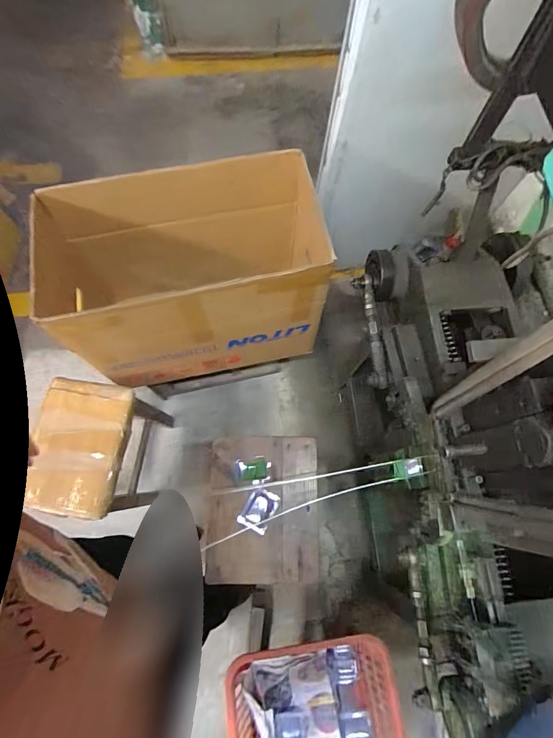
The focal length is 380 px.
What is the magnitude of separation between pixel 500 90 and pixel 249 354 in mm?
759

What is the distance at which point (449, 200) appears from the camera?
1.316 m

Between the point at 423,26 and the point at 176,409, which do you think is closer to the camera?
the point at 423,26

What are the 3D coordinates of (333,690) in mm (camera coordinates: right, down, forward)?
(144, 808, 953)

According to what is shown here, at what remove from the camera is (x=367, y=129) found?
3.331ft

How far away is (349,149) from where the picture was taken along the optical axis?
1076 mm

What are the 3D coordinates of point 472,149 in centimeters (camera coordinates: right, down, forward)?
(34.4, -38.6, 66.7)

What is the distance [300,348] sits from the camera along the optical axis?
1122 millimetres

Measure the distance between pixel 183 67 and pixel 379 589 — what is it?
2.485 m

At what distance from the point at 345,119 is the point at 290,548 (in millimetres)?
1064

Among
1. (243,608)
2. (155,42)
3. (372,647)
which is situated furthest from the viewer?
(155,42)

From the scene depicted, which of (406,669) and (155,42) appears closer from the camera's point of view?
(406,669)

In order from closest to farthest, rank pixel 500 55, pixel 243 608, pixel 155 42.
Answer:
pixel 500 55
pixel 243 608
pixel 155 42

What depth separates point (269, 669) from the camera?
892 mm

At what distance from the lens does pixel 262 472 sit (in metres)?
0.887

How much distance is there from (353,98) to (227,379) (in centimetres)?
94.1

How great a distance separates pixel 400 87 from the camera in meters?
0.906

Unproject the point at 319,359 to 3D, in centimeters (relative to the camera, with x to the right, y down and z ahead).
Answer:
(17.3, -3.9, 153.8)

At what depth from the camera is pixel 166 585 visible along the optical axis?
50.4 cm

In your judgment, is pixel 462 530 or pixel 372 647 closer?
pixel 462 530

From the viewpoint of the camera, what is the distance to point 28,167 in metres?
1.738

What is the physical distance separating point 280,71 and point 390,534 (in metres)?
2.242

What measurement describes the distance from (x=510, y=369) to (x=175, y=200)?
822 mm
